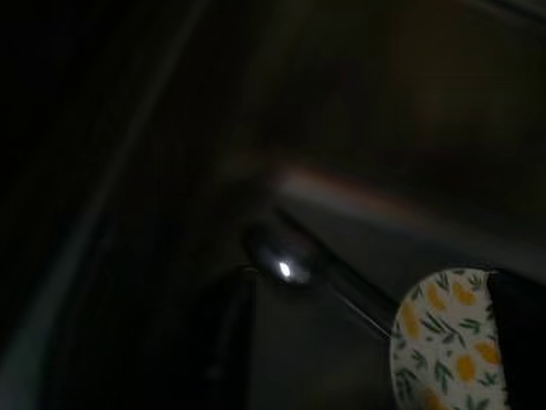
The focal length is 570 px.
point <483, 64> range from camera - 360 mm
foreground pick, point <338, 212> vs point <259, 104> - point <259, 104>
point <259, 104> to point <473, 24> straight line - 144 mm
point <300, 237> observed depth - 416 mm
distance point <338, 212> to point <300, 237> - 41 mm
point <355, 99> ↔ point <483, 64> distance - 87 mm
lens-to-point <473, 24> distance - 346 mm
